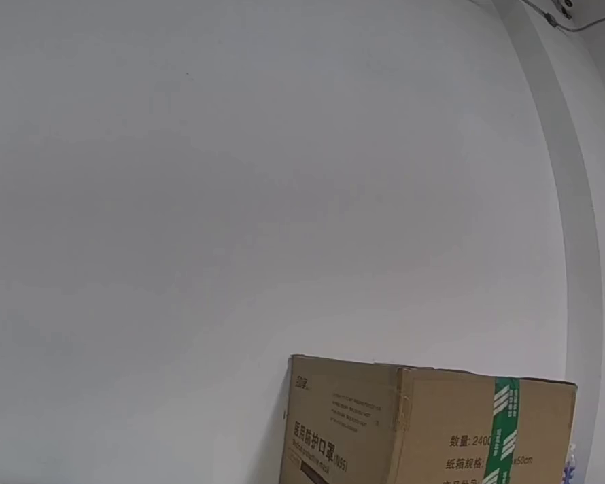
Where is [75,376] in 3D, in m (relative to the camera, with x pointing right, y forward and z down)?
(-0.645, 0.920, 0.370)

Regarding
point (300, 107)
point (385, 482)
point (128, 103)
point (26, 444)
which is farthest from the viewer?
point (300, 107)

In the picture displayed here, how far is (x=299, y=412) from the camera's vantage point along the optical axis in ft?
3.318

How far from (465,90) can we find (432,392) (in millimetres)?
1556

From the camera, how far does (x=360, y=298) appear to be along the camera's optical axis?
125.3 cm

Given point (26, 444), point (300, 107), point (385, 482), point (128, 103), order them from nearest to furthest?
point (385, 482) < point (26, 444) < point (128, 103) < point (300, 107)

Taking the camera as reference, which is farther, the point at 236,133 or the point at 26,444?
the point at 236,133

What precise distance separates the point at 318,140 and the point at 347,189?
0.196 meters

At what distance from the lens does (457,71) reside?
5.683 feet

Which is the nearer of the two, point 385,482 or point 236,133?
point 385,482

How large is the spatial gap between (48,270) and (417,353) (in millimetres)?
1219

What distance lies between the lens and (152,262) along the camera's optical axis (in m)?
1.081

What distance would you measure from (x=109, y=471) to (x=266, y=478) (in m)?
0.486

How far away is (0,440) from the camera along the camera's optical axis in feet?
2.575

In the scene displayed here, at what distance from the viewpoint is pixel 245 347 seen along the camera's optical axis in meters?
1.101

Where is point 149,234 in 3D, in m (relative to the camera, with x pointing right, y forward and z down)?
(-0.447, 1.101, -0.035)

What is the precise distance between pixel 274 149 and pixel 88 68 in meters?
0.726

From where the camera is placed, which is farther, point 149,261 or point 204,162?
point 204,162

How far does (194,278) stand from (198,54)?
0.851 meters

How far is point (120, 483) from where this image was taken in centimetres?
87.4

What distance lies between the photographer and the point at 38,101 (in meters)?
1.118

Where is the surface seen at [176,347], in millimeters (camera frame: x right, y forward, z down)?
(-358, 1037, 300)

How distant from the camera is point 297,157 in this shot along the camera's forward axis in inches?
51.89
